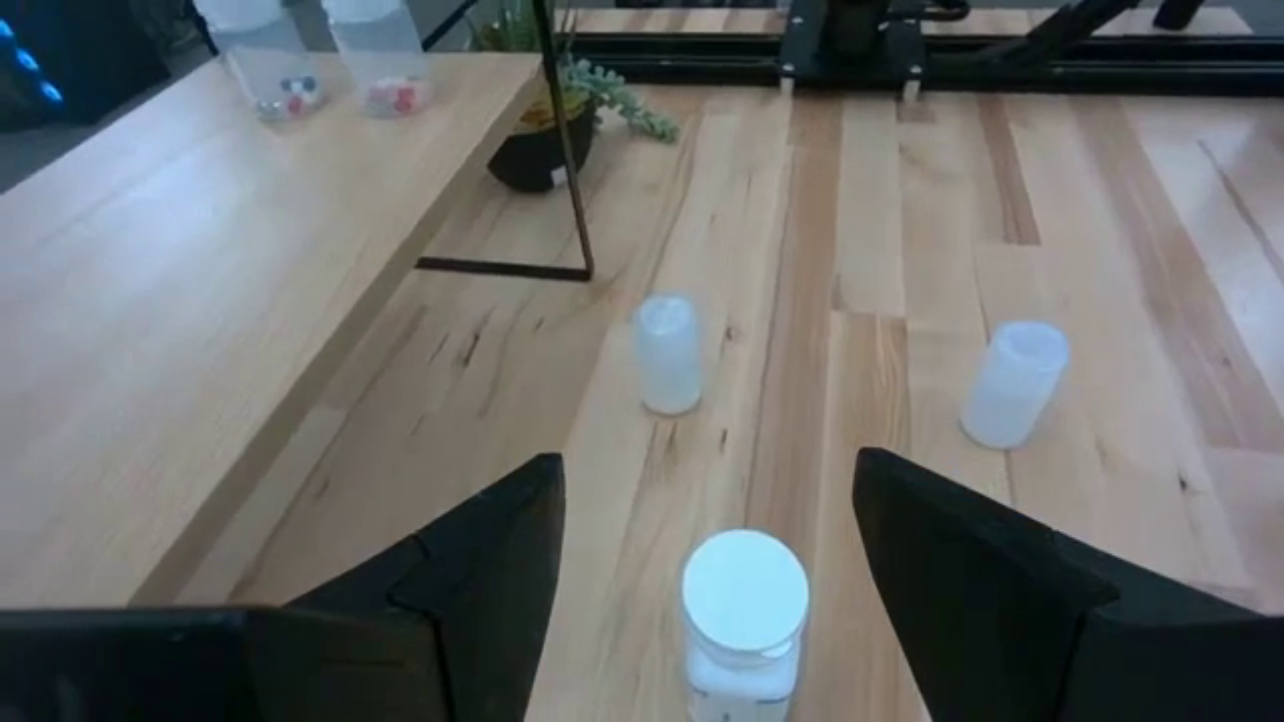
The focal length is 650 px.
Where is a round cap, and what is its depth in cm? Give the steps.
Position in the image: (743, 574)
Edge pixels: (683, 590), (807, 590)
Size in the image = 807 - 683 = 124 px
Actual size: about 3.8 cm
Depth = focal length * actual size / size in the image = 650 * 3.8 / 124 = 19.9 cm
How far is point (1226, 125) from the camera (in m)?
0.509
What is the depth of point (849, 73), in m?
0.569
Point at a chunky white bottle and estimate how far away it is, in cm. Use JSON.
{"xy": [1028, 353], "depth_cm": 28.8}
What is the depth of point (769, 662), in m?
0.195
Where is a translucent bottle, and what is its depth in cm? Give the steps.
Position in the image: (382, 49)
Edge pixels: (347, 65), (417, 37)
Size in the image = sqrt((417 - 347)^2 + (65 - 37)^2) = 75 px
Actual size: about 3.4 cm
Depth = focal length * actual size / size in the image = 650 * 3.4 / 75 = 29.5 cm
